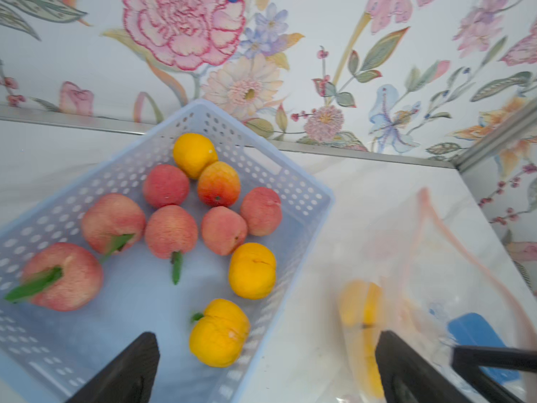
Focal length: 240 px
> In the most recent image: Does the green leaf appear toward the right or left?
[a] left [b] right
[a] left
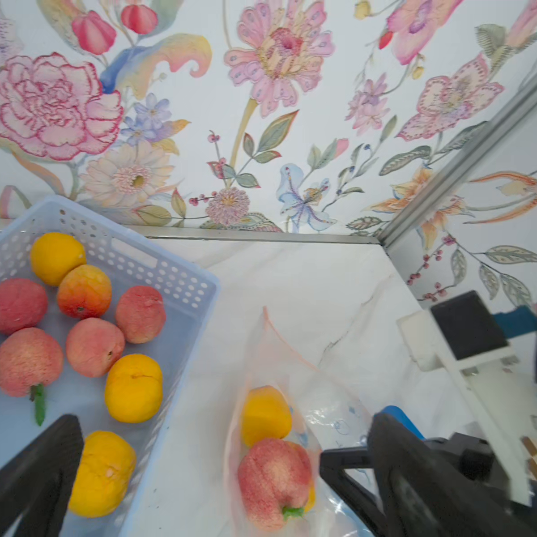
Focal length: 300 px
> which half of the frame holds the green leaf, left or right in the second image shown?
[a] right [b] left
[a] right
